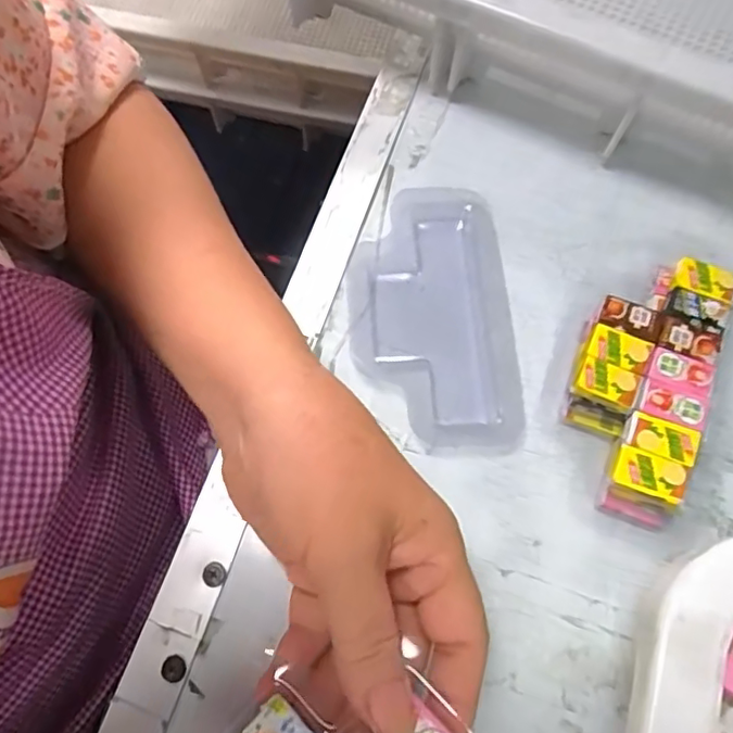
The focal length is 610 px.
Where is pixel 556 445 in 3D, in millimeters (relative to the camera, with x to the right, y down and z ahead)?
(85, 36, 288)

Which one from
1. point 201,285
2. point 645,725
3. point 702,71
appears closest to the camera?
point 645,725

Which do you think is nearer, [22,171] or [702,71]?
[22,171]

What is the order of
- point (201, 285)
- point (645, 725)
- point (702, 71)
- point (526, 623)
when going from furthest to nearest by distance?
point (702, 71) > point (526, 623) > point (201, 285) > point (645, 725)

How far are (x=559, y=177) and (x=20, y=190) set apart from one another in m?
0.271

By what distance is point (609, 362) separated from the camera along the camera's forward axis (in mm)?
276

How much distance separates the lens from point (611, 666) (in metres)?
0.253

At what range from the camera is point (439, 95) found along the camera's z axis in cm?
36.6

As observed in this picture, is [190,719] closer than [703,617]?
No

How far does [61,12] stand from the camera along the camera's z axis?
244 mm

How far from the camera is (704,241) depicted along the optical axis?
33.7cm

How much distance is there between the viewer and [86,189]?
25.5cm

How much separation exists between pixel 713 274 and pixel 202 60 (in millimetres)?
490

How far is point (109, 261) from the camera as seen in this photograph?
0.254 m

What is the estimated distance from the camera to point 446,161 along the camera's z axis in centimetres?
34.9

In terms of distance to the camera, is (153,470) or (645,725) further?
(153,470)

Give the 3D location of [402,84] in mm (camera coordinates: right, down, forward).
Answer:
(19, -166, 368)

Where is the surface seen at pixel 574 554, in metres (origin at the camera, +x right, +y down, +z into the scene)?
(0.087, 0.080, 0.270)

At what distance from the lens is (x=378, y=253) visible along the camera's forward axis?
319 millimetres

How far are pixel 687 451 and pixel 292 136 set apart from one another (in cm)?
58.2

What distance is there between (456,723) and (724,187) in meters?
0.307

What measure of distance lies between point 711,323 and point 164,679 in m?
0.277

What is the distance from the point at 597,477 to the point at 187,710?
7.86 inches
